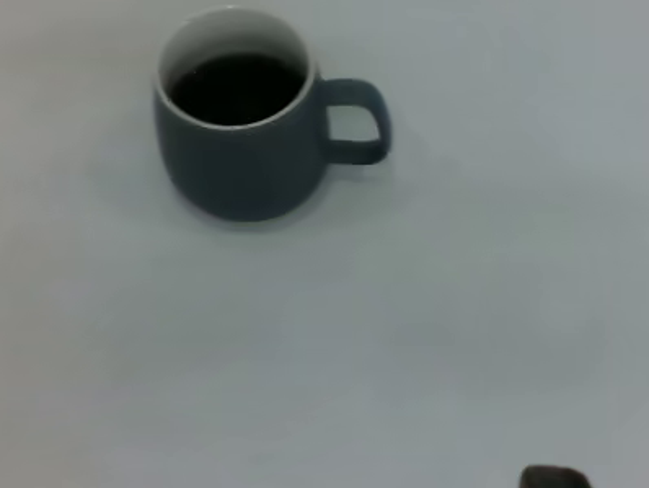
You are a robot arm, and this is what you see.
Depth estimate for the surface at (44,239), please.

about 0.491 meters

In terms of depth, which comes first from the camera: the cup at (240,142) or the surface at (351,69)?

the cup at (240,142)

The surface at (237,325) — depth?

about 0.471 meters

